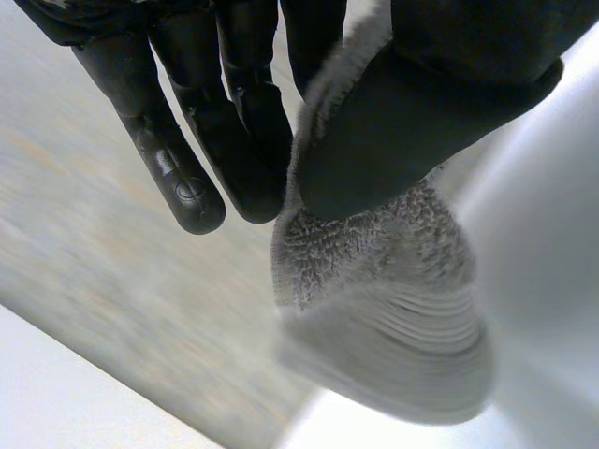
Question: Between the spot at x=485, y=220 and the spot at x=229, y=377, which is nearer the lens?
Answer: The spot at x=485, y=220

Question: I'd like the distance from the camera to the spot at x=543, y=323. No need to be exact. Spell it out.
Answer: Three hundred thirty-six millimetres

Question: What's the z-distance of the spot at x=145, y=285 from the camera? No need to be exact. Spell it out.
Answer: Five hundred ninety-two millimetres

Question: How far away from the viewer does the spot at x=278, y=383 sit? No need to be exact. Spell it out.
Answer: Six hundred twenty-six millimetres

